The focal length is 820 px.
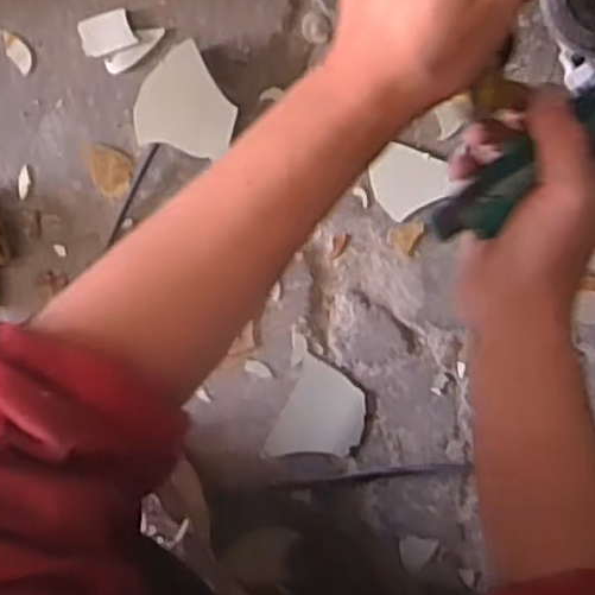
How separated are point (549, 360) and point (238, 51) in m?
0.437

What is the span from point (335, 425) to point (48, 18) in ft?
1.475

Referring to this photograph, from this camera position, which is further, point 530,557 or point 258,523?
point 258,523

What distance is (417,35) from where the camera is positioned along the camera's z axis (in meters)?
0.325

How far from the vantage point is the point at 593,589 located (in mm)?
397

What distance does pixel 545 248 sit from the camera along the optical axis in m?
0.380

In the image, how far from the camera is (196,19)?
714 mm

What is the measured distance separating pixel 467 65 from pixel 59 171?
499mm

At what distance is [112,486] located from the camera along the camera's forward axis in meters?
0.348

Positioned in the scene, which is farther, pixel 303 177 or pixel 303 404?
pixel 303 404

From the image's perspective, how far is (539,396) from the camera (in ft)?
1.293

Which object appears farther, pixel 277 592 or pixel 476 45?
pixel 277 592

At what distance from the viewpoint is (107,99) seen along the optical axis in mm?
732

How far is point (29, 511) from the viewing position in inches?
11.72

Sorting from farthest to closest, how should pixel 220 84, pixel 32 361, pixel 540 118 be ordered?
pixel 220 84 → pixel 540 118 → pixel 32 361

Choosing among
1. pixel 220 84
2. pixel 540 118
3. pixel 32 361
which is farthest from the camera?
pixel 220 84

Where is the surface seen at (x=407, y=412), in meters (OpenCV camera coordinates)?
(0.096, 0.100, 0.717)

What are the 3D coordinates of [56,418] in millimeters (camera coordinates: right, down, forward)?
(-93, 47, 317)

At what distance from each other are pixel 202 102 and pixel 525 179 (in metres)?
0.372

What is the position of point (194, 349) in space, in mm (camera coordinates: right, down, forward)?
(-45, 23, 355)

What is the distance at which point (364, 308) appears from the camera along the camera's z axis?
717 millimetres

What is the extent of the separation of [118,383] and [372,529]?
0.459 meters

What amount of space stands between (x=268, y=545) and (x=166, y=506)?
0.102 meters
